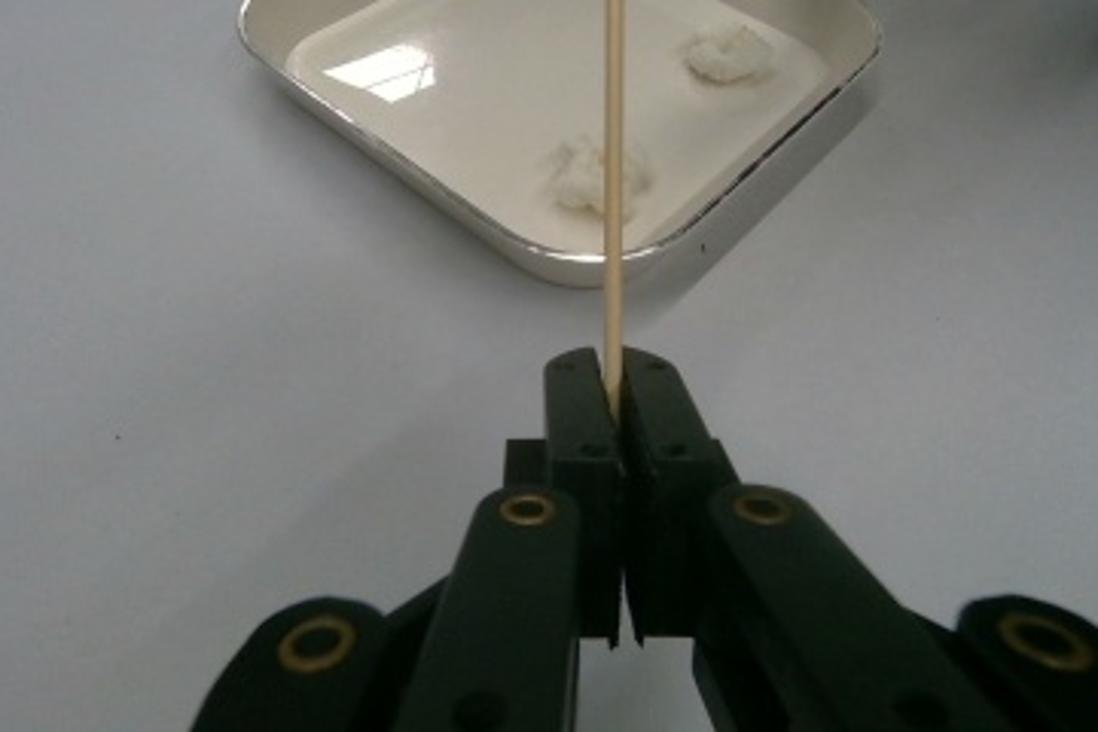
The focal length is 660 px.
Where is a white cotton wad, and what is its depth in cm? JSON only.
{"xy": [730, 53], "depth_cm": 20.1}
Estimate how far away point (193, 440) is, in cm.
13.9
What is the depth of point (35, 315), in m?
0.154
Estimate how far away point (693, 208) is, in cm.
17.8
